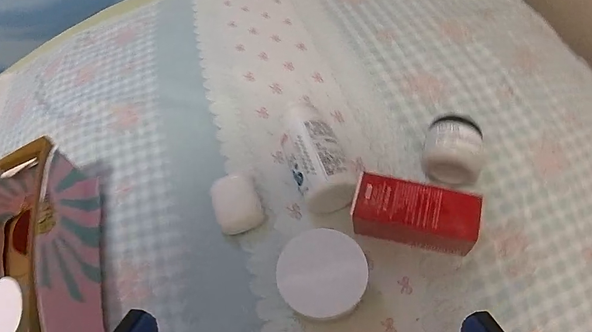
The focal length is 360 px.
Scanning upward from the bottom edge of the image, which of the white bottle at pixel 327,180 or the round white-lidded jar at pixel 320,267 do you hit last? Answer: The white bottle
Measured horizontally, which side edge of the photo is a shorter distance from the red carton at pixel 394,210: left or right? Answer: Right
